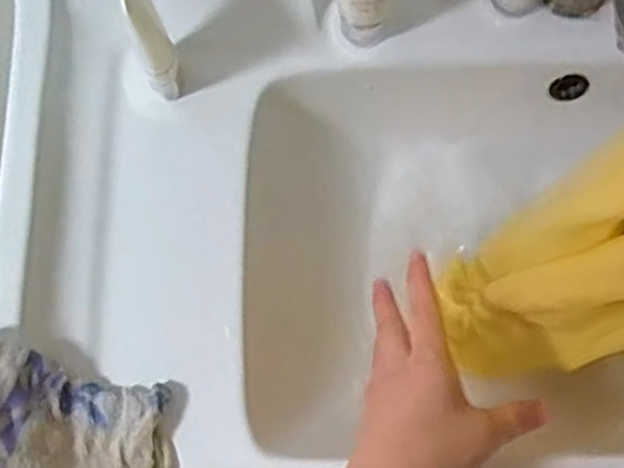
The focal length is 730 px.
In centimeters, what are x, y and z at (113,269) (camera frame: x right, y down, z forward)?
(-13.6, 2.6, 51.9)

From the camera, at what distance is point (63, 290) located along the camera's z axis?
1.655 ft

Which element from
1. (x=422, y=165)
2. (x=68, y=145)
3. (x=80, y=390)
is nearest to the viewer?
(x=80, y=390)

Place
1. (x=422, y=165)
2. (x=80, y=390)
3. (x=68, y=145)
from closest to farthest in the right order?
(x=80, y=390), (x=68, y=145), (x=422, y=165)

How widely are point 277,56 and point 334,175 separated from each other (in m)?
0.105

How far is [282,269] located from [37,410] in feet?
0.652

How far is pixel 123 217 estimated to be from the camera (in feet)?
1.743

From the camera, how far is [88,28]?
0.552 metres

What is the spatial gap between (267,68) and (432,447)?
0.315 metres

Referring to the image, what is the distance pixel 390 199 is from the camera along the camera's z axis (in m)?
0.630

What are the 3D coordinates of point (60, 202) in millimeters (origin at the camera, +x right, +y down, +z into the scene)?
(-172, -20, 523)

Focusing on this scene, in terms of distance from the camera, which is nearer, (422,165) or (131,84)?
(131,84)

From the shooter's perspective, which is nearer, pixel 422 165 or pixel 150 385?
pixel 150 385

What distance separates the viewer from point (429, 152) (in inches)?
24.53

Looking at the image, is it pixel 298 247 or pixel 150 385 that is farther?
pixel 298 247

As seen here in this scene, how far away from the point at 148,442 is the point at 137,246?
138mm

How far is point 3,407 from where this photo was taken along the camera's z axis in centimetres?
44.8

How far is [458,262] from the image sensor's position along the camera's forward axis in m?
0.589

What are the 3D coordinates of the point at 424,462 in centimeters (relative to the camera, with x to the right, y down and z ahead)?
(5.7, 11.6, 36.1)

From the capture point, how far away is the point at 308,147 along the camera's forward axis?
58.8 cm

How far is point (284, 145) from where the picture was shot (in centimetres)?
57.0

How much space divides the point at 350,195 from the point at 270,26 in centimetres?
14.6

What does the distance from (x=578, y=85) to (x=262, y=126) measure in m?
0.249
